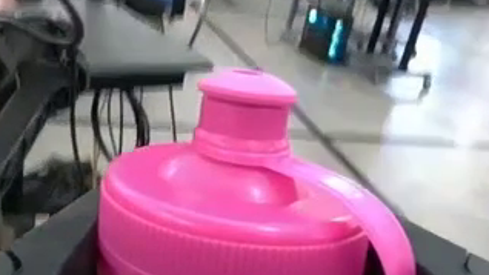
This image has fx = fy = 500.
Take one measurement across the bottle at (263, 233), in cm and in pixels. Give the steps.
Physical size ≈ 4.9 cm
Endpoints: (99, 233), (403, 233)
Size in pixels = 403 − 99 = 304 px
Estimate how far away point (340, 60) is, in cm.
475.4
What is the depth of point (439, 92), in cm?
440.5
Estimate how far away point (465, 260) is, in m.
0.071
